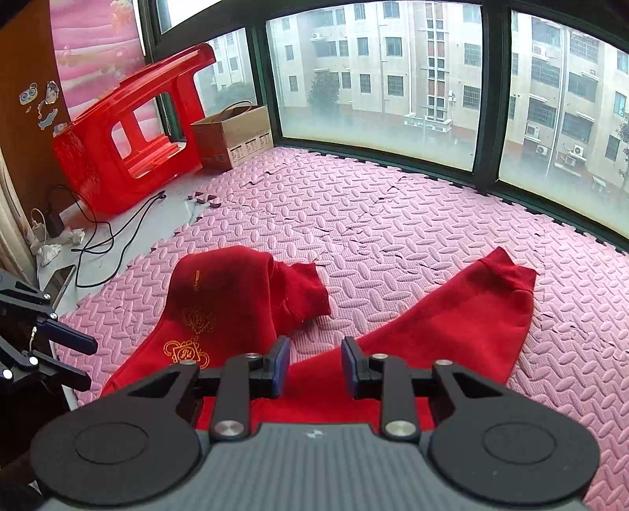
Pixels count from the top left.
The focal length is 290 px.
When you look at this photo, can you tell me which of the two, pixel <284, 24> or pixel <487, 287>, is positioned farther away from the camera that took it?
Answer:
pixel <284, 24>
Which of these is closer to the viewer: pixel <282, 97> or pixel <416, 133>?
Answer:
pixel <416, 133>
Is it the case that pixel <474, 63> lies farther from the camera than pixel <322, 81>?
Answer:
nope
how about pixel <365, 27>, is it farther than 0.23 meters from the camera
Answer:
yep
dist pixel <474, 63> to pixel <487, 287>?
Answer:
0.446 meters
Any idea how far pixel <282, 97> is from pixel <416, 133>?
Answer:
0.406 meters
